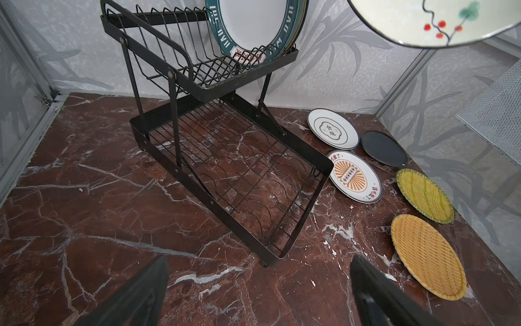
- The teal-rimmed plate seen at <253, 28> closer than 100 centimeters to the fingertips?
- Yes
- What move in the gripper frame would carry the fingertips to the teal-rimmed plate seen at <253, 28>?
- Left 1.1 centimeters / up 14.8 centimeters / forward 38.8 centimeters
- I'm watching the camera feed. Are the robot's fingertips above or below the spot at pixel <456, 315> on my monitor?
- Above
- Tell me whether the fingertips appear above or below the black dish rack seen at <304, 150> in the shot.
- Below
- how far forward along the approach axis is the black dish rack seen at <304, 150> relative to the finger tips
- 40.2 centimeters
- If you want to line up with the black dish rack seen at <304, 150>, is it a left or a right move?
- Right
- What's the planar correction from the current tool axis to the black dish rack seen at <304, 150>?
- Right 12.6 centimeters / down 11.2 centimeters
